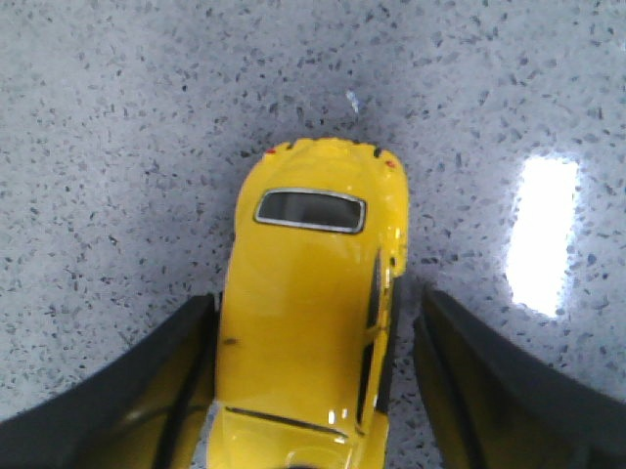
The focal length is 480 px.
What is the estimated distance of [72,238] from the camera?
0.534 ft

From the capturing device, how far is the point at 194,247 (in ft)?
0.504

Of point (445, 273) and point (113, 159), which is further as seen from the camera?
point (113, 159)

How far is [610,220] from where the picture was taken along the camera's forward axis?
0.421 ft

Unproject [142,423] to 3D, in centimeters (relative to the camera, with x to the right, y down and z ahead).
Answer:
(-2.7, 3.3, 7.6)

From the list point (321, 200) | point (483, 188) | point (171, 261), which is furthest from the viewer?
point (171, 261)

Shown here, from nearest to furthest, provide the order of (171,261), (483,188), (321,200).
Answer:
(321,200) < (483,188) < (171,261)

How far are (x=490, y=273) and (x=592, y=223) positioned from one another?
29mm

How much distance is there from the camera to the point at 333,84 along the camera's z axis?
0.144 metres

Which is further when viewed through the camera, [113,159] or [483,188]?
[113,159]

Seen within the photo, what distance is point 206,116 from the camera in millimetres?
153

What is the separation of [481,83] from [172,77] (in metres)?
0.095

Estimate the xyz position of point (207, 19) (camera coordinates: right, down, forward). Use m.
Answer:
(-0.034, -0.061, 0.153)

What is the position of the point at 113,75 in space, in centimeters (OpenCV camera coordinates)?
(-6.6, -4.5, 16.0)

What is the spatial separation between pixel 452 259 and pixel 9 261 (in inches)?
5.86

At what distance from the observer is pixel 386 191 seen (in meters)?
0.120

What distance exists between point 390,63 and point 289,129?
0.117ft

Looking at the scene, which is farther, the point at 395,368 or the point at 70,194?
the point at 70,194

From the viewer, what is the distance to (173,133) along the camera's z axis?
15.5cm

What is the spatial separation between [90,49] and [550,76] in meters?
0.143

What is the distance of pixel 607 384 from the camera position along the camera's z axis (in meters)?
0.128

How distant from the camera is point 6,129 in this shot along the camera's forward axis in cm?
16.9

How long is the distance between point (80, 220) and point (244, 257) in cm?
8.0
